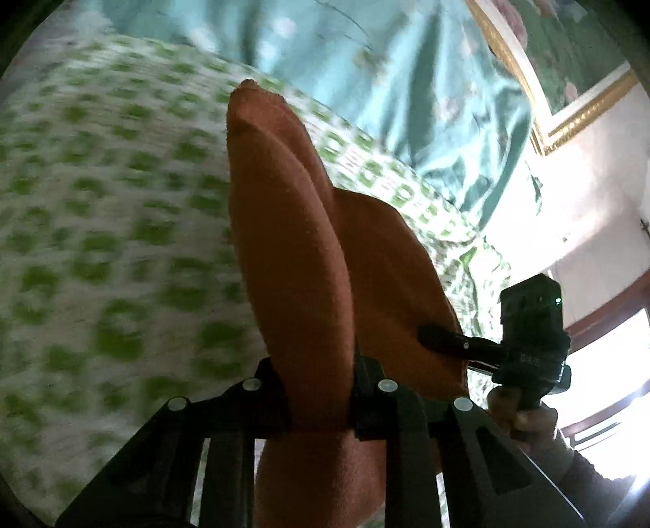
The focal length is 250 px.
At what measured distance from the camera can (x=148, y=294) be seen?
158mm

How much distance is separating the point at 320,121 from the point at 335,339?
0.316 meters

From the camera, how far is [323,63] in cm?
25.7

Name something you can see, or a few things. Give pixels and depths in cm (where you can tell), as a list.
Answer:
- orange cloth (284, 252): 9.8 cm
- bedspread (101, 243)
- blue sheet (386, 81): 28.1 cm

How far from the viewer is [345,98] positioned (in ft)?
1.015

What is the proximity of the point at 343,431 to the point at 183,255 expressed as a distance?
17.8 cm

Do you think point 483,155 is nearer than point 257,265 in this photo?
No

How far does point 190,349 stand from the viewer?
163mm

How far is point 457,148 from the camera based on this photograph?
0.360m

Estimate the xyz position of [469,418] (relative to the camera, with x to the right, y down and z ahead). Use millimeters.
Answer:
(48, 47, 60)

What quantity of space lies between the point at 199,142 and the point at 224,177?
0.050m

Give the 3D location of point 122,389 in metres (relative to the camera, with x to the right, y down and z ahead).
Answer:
(-0.134, 0.079, 0.117)

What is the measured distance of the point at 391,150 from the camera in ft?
1.296

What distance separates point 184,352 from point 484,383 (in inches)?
23.66

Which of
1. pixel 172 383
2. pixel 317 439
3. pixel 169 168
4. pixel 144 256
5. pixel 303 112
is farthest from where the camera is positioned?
pixel 303 112

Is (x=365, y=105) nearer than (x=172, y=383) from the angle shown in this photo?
No

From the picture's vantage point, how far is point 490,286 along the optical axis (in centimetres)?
63.3

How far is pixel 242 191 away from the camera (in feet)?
0.342
